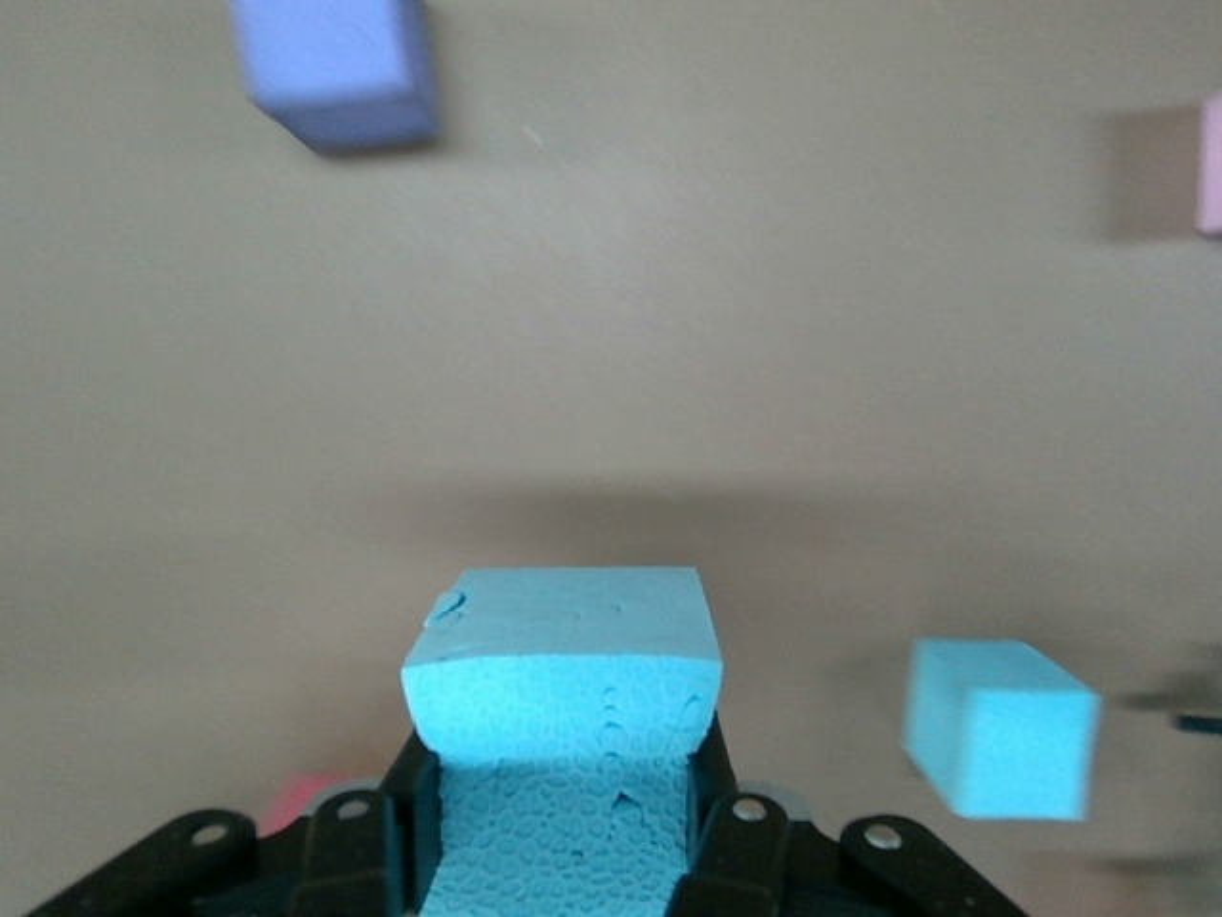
For my lab report, what is the width of the cube? 8.9 cm
